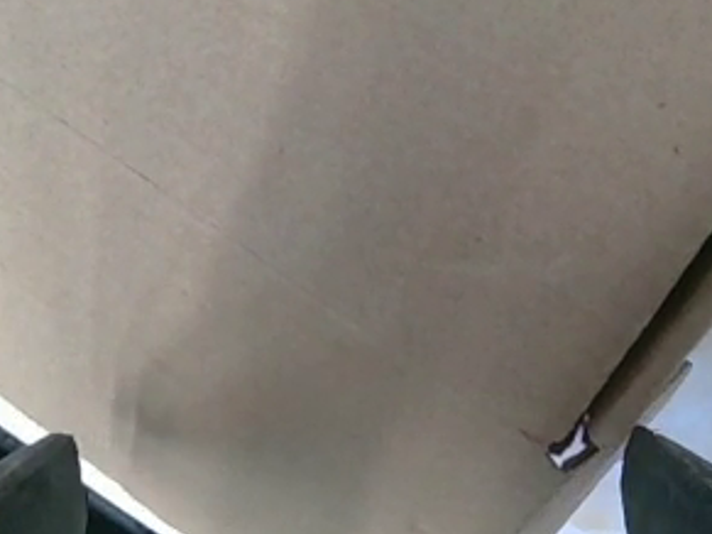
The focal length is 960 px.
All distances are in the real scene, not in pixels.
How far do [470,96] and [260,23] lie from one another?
2.9 centimetres

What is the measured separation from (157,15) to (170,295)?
4.0 centimetres

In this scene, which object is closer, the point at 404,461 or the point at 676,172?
the point at 676,172

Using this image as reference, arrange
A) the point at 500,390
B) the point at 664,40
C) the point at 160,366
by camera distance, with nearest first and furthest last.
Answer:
1. the point at 664,40
2. the point at 500,390
3. the point at 160,366

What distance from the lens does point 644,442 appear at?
139 millimetres

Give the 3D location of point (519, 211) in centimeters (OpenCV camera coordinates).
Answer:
(2.0, -0.7, 11.6)

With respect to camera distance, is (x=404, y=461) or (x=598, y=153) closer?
(x=598, y=153)

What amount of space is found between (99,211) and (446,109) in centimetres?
5.7

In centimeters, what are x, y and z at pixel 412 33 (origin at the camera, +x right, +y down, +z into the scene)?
(0.7, -2.8, 11.5)

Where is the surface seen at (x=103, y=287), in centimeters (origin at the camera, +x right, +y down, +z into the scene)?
(-3.8, 0.3, 14.7)

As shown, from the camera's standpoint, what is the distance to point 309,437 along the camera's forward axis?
0.139 m

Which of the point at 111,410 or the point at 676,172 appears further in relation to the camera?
the point at 111,410

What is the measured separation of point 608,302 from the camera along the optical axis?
0.114m

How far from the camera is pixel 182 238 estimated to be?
0.138 metres

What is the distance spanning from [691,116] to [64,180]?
0.089 m

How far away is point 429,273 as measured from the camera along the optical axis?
4.85 inches

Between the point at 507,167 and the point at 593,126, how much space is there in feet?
0.037

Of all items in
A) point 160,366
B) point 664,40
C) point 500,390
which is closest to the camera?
point 664,40

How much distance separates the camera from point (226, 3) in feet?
0.407

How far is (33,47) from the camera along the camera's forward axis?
13.9 centimetres

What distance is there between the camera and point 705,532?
0.112 metres

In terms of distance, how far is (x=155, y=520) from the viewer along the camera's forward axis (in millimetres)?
244

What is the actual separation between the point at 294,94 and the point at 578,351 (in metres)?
0.048
